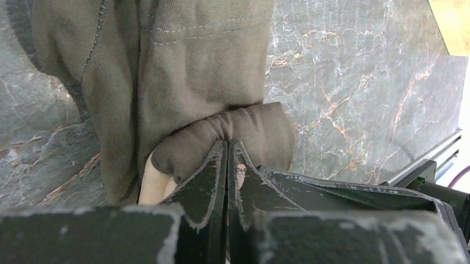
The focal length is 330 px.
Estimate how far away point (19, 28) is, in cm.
10.4
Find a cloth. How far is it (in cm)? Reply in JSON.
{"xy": [152, 16], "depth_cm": 11.8}
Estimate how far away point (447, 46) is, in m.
0.456
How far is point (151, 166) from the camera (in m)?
0.134
